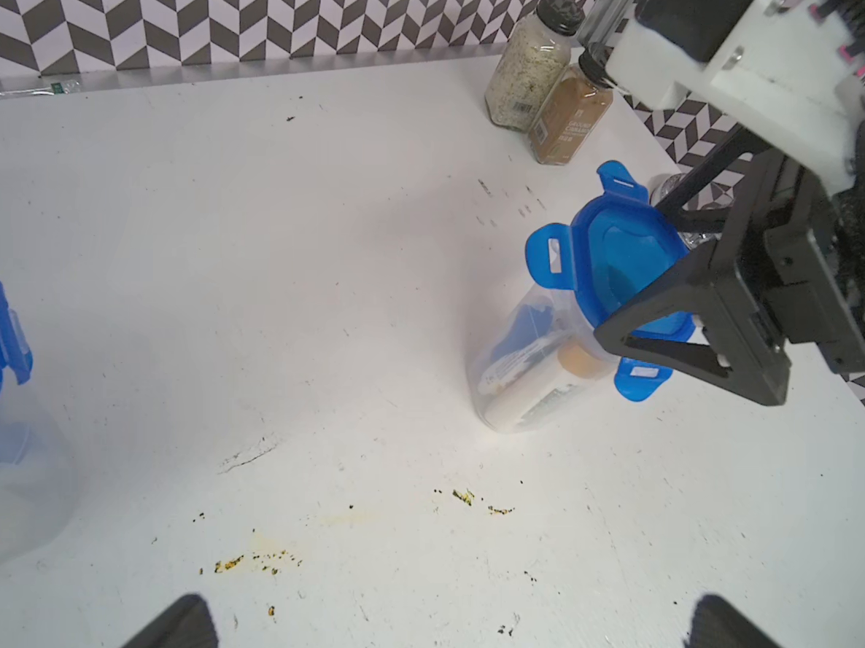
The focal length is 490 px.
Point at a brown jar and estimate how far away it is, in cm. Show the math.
Location: (578, 100)
Endpoints: (548, 95), (593, 127)
Apparent size = sqrt((593 - 548)^2 + (127 - 95)^2) = 55 px
Physical size: about 5.4 cm
Distance = focal length * physical size / apparent size = 490 * 5.4 / 55 = 48.1 cm
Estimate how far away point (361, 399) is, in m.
0.34
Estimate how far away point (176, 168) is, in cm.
36.4
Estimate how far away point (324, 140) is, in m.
0.43
